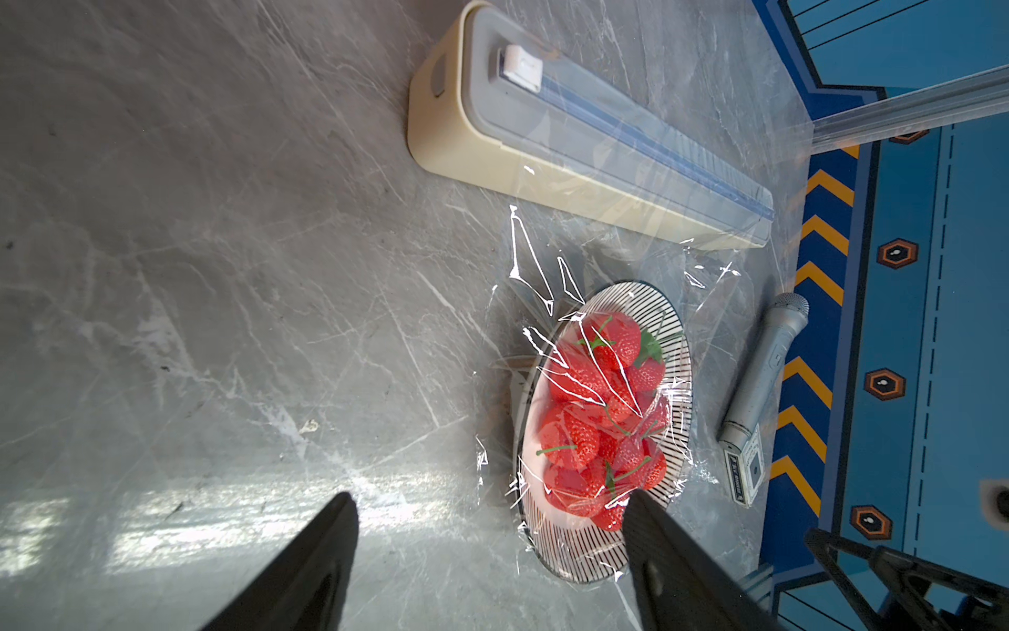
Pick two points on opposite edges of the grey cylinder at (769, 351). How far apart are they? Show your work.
Actual span ≈ 22.9 cm
Endpoints: (723, 447), (797, 294)
Apparent span = √((797 - 723)² + (447 - 294)²) = 170 px
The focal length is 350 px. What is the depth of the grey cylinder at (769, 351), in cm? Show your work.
Distance from the camera = focal length × actual span / apparent span = 350 × 22.9 / 170 = 47.1 cm
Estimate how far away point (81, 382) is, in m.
0.126
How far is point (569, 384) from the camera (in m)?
0.226
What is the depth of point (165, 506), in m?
0.141
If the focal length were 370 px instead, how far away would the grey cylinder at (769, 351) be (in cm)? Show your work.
Distance from the camera = focal length × actual span / apparent span = 370 × 22.9 / 170 = 49.8 cm
